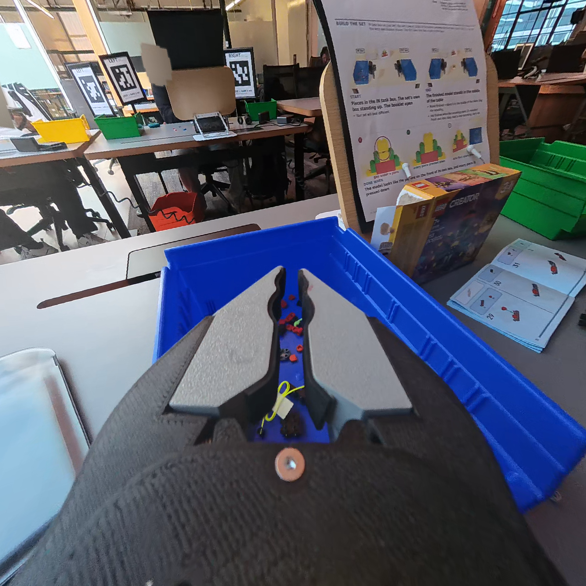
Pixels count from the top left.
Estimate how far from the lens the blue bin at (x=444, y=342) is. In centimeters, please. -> 19.5
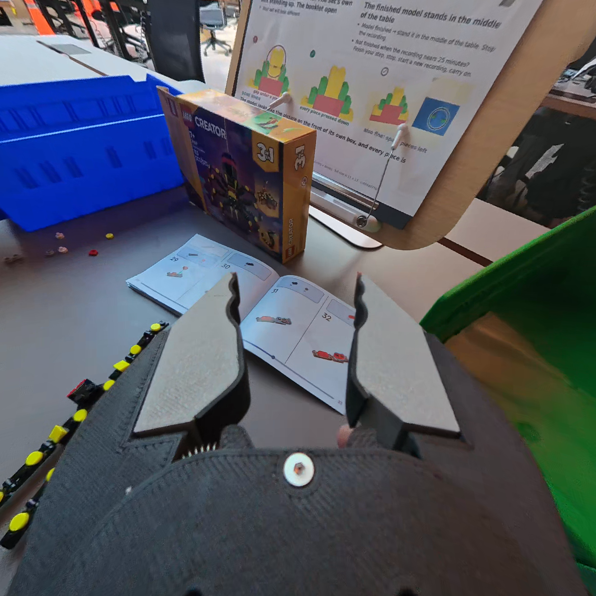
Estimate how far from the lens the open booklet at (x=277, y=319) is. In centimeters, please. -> 24.4
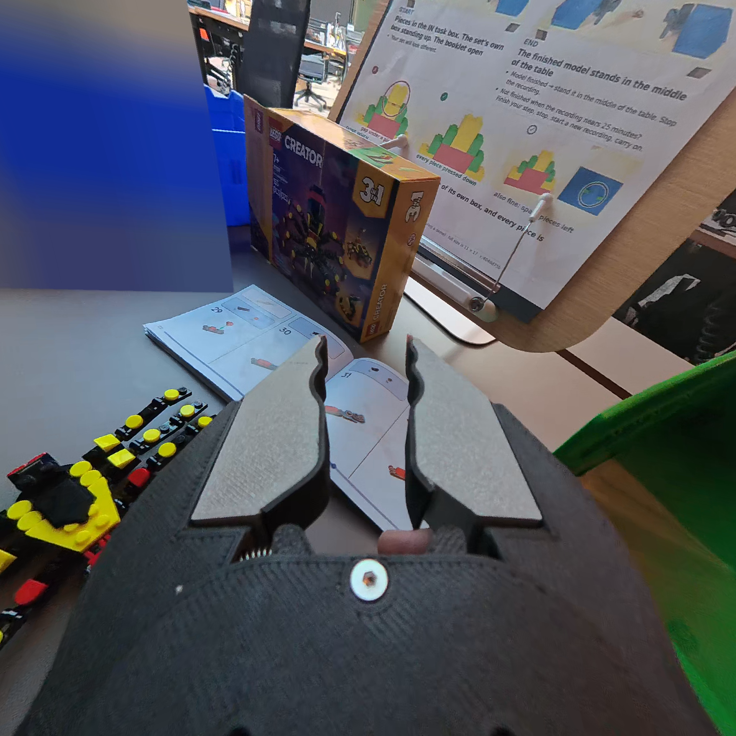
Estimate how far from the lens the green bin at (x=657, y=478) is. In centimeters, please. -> 25.5
